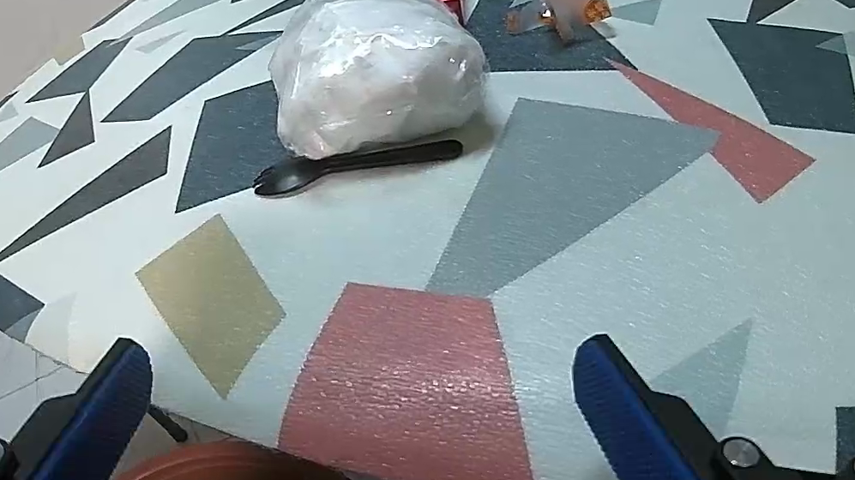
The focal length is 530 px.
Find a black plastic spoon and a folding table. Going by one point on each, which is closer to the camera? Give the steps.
Black plastic spoon: pixel (356, 167), depth ≈ 25.7 cm
Folding table: pixel (665, 266), depth ≈ 16.8 cm
Depths: 16.8 < 25.7
Answer: folding table
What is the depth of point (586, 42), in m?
0.309
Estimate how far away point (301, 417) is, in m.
0.166
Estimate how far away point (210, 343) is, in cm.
19.4
